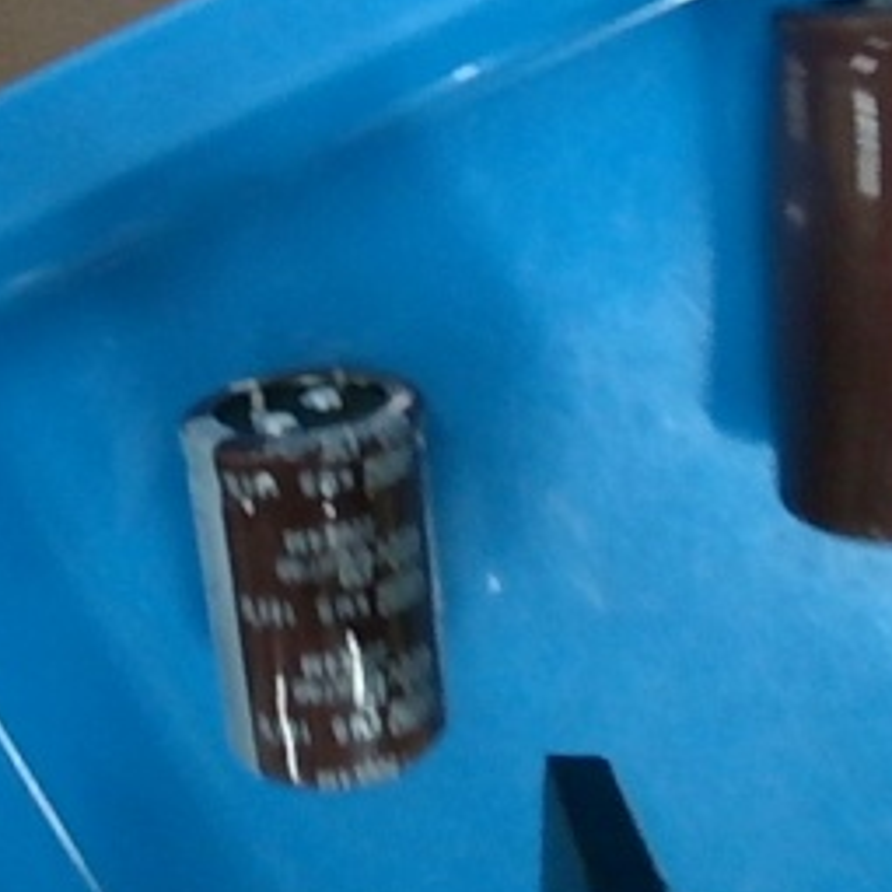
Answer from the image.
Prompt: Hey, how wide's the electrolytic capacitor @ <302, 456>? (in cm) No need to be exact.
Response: 3 centimeters

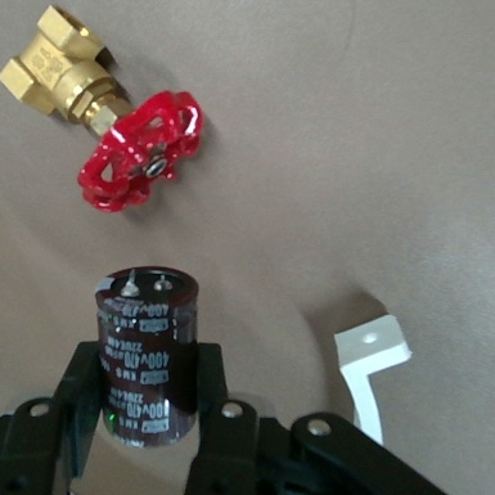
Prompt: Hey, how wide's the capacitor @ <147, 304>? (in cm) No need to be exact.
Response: 3 centimeters

